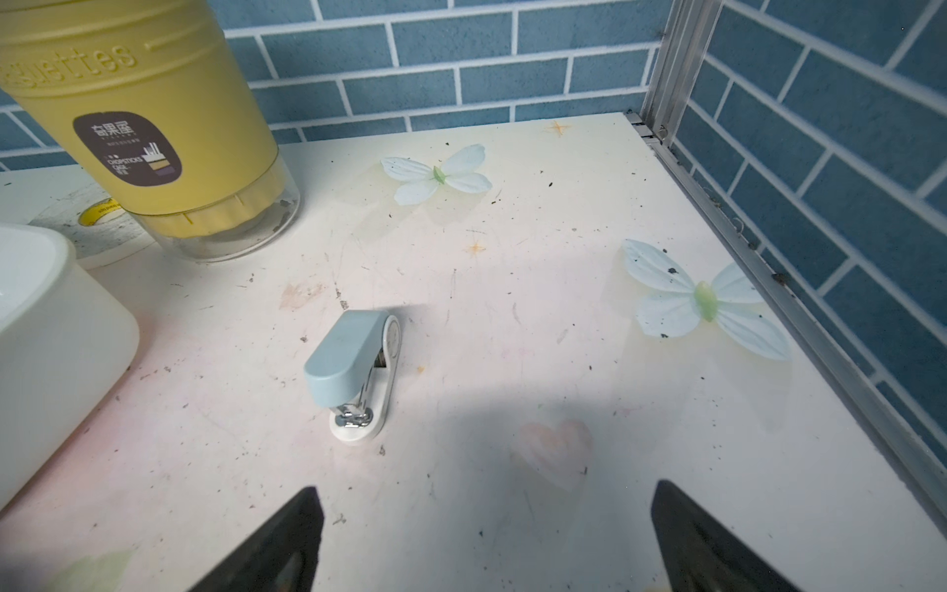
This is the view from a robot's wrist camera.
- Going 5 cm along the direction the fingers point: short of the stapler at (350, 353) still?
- Yes
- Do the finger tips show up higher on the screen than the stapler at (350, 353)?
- No
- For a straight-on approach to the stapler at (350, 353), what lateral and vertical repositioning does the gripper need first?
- Left 6.0 cm, then up 0.1 cm
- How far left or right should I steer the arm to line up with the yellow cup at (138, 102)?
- Left 18.4 cm
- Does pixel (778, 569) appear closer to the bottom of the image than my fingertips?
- Yes
